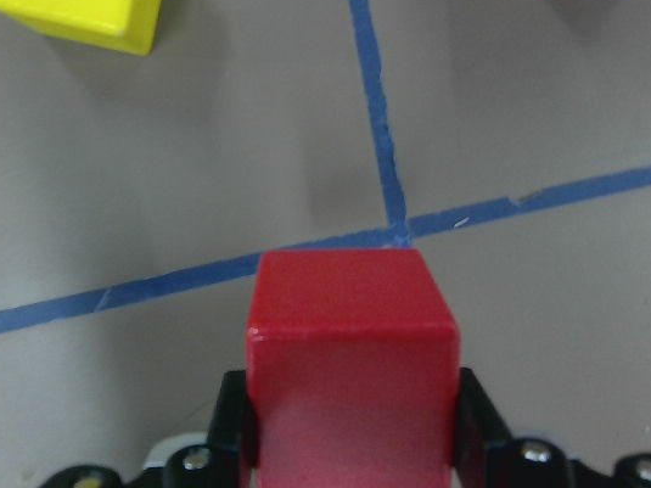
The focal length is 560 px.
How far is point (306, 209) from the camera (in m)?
0.233
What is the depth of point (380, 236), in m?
0.240
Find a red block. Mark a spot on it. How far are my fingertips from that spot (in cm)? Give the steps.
Where the fingertips would meet: at (346, 400), depth ≈ 16.0 cm
Red block: at (354, 332), depth ≈ 13.1 cm
Ahead = object depth - fingertip depth = 13.1 - 16.0 = -2.9 cm
Right of the fingertips ≈ 0.0 cm
Down from the fingertips ≈ -2.6 cm
Straight-line distance = √(ahead² + right² + down²) = √((-2.9)² + 0.0² + (-2.6)²) = 3.9 cm
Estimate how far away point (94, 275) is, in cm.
23.6
